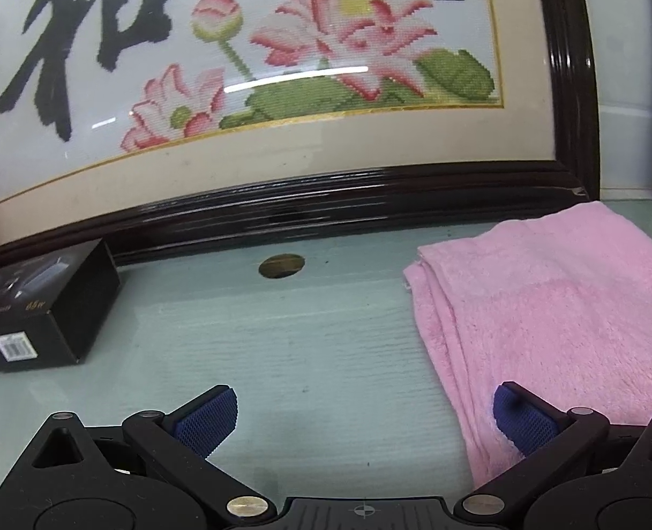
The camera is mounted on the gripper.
Question: Estimate the distance between the camera and the pale green tabletop @ (304, 349). In centimetres, please.
Answer: From where the picture was taken, the pale green tabletop @ (304, 349) is about 21.4 centimeters away.

Question: delta depth the black box @ (25, 306) vs the pink towel @ (572, 306)? In centimetres, please.
Answer: Along the optical axis, the black box @ (25, 306) is offset behind the pink towel @ (572, 306) by 5.2 centimeters.

Question: How far is the spot at (81, 44) from me, looking through this camera? In centimetres, please.
Answer: Judging by eye, the spot at (81, 44) is 27.6 centimeters from the camera.

Question: Would you say the spot at (247, 67) sits under 20 centimeters away from the camera? Yes or no?
Answer: No.

Question: distance from camera to the spot at (325, 17)? In centimetres, please.
Answer: The spot at (325, 17) appears at a camera distance of 26.9 centimeters.

Question: Estimate, in the real 3D scene, the distance from the pink towel @ (572, 306) to the black box @ (25, 306). In centimetres, please.
Answer: The straight-line distance between the pink towel @ (572, 306) and the black box @ (25, 306) is 32.0 centimeters.

Question: distance from camera to the spot at (594, 32)? In centimetres, please.
Answer: The spot at (594, 32) appears at a camera distance of 28.8 centimeters.

